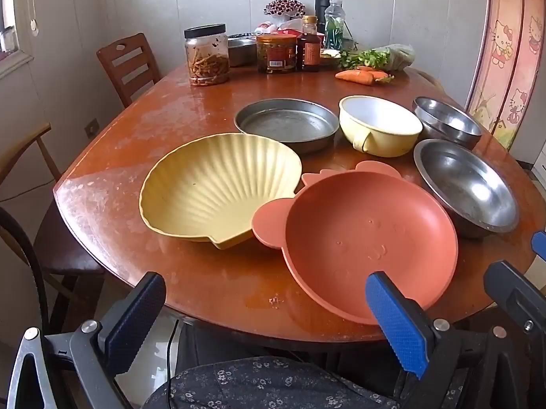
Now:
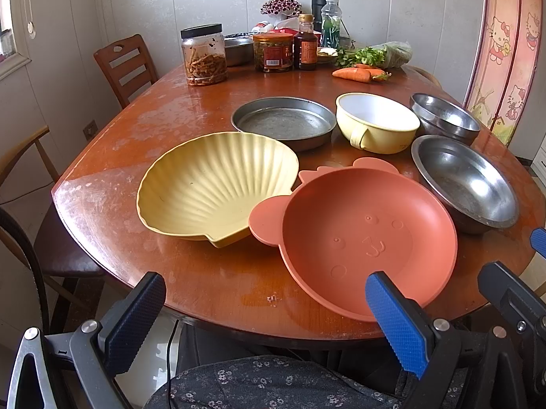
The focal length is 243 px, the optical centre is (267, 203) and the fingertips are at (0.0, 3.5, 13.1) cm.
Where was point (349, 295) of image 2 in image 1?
[351, 298]
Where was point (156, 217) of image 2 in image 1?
[158, 218]
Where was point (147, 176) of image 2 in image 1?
[149, 176]
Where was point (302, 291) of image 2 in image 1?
[304, 294]
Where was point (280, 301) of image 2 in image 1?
[282, 303]
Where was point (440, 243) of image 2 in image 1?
[441, 247]
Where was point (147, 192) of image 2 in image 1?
[150, 192]
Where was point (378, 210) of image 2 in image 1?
[379, 213]
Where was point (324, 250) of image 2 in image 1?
[327, 253]
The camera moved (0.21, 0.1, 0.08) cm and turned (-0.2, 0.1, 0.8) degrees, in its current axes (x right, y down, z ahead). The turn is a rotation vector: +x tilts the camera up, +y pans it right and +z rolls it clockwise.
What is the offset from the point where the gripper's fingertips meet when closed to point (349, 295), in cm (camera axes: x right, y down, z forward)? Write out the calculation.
Match in image 1: (351, 298)
Lens distortion: too large to triangulate
Estimated depth ≈ 14.7 cm
Right of the camera ≈ 5.5 cm
Down from the camera ≈ 6.1 cm
Offset = (right, down, depth) - fingertips = (5.5, 6.1, 14.7) - (0.0, 3.5, 13.1) = (5.5, 2.6, 1.6) cm
If I closed now, would that point be between the fingertips? no
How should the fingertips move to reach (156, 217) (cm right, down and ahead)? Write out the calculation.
Match in image 1: (158, 218)
Lens distortion: small
Without the rotation = (158, 218) rotated by (0.2, -0.1, -0.8) degrees = (158, 219)
Shift in x = 158 - 156 = 2 px, too small to triangulate
Estimated depth ≈ 19.4 cm
Right of the camera ≈ -9.6 cm
Down from the camera ≈ 1.2 cm
Offset = (right, down, depth) - fingertips = (-9.6, 1.2, 19.4) - (0.0, 3.5, 13.1) = (-9.6, -2.3, 6.3) cm
If I closed now, would that point be between the fingertips? no
